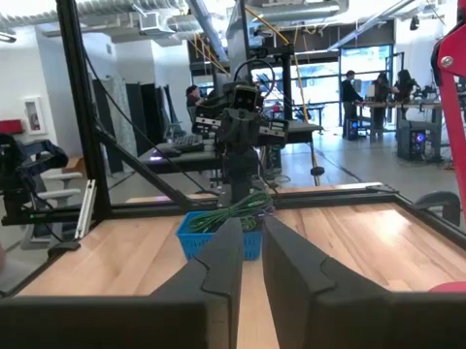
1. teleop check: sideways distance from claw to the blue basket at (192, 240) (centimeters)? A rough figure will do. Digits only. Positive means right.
-6
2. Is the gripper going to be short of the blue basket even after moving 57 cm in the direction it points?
No.
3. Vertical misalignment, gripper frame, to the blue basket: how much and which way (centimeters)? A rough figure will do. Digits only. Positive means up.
-23
